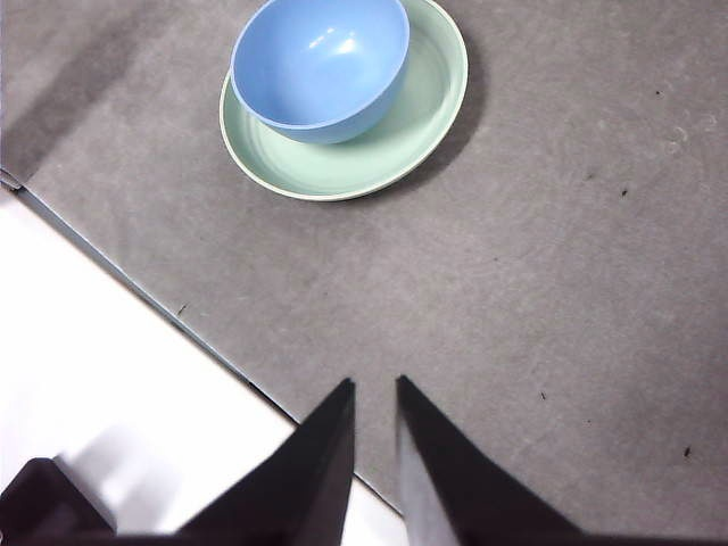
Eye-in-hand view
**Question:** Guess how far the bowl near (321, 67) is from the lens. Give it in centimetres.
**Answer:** It's about 42.2 centimetres away.

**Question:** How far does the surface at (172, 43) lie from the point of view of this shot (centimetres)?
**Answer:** That's 48.2 centimetres.

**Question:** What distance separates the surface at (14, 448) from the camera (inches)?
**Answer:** Maybe 15.0 inches.

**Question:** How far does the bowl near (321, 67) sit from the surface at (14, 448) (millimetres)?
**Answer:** About 376 millimetres.

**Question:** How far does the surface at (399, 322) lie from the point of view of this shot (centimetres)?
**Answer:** The surface at (399, 322) sits about 34.8 centimetres away.

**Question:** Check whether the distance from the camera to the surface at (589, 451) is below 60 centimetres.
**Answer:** Yes

